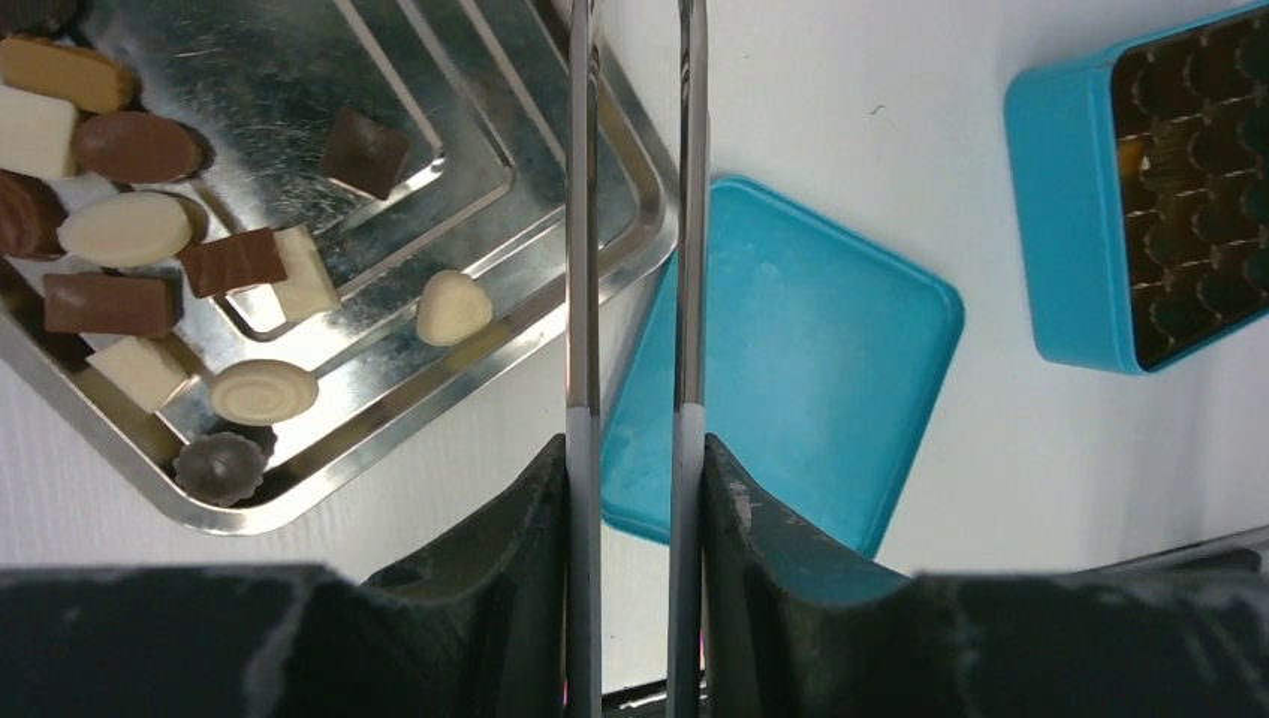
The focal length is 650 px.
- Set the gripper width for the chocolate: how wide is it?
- The chocolate measures 2.7 cm across.
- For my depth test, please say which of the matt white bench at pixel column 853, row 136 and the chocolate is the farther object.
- Of the matt white bench and the chocolate, the one farther from the camera is the matt white bench.
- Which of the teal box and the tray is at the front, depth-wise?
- Of the teal box and the tray, nearest the camera position is the tray.
